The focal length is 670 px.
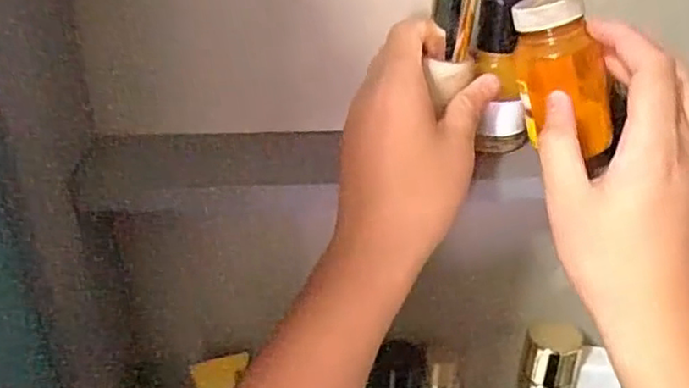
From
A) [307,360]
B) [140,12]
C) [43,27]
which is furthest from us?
[140,12]

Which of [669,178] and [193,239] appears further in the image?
[193,239]

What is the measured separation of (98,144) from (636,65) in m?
0.324

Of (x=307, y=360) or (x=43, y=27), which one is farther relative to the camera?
(x=43, y=27)

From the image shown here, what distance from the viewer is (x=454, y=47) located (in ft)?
1.280

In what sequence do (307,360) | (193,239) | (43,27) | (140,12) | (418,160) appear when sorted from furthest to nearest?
(193,239) > (140,12) > (43,27) > (418,160) > (307,360)

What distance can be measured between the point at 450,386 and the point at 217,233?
0.758 feet

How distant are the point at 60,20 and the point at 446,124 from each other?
0.242 metres

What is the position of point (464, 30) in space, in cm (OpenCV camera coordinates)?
(6.9, -9.3, 38.3)

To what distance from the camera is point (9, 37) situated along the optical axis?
394 millimetres

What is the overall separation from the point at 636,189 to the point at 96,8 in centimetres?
34.0

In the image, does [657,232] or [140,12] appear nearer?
[657,232]

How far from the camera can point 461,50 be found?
0.389 m

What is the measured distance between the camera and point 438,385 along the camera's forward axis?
551 millimetres

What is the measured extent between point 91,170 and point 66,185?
0.020 metres

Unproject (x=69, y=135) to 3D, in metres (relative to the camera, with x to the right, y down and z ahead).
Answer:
(-0.169, -0.035, 0.423)

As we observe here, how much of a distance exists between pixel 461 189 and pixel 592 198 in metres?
0.067

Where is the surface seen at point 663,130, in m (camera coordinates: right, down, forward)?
(0.159, -0.032, 0.327)

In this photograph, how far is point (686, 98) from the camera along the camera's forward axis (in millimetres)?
361

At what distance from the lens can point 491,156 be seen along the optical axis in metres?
0.440

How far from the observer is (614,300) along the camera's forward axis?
1.093 ft

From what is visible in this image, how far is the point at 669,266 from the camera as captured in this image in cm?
32.8

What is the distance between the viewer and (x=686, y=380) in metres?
0.321
